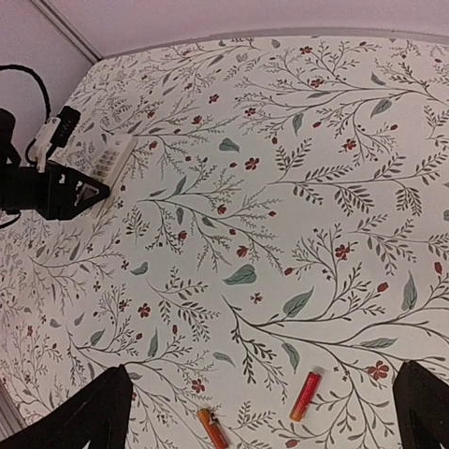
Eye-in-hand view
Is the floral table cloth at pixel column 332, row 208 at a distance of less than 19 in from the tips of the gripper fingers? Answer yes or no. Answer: Yes.
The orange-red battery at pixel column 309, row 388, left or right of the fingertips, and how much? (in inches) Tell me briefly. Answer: Probably 1.6 in right.
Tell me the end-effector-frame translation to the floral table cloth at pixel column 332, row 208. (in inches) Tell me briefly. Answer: It's 2.7 in right, 0.9 in down and 8.1 in forward.
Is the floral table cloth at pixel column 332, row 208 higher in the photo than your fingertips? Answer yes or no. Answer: Yes.
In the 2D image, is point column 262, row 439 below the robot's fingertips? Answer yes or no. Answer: Yes.
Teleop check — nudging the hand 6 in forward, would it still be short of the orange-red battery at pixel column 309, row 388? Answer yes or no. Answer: No.
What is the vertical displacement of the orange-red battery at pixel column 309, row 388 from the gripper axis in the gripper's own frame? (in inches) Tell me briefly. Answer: Move 5.0 in down.
